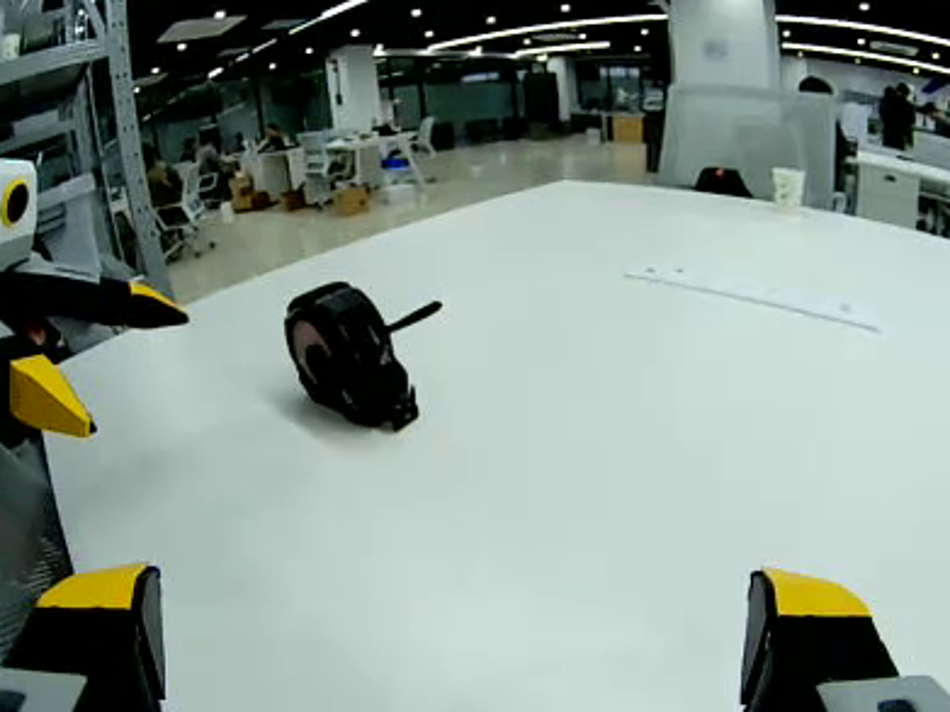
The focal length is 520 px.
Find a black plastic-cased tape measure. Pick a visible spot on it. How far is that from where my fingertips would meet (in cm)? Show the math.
Where the fingertips would meet: at (473, 560), depth ≈ 12.5 cm
Black plastic-cased tape measure: at (338, 336), depth ≈ 32.2 cm
Forward = object depth - fingertip depth = 32.2 - 12.5 = 19.7 cm
Right of the fingertips ≈ -8.0 cm
Down from the fingertips ≈ -5.5 cm
Distance = sqrt(forward^2 + right^2 + down^2) = sqrt(19.7^2 + (-8.0)^2 + (-5.5)^2) = 22.0 cm
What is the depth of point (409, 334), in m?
0.471
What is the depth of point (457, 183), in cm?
473.1
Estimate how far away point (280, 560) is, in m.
0.230
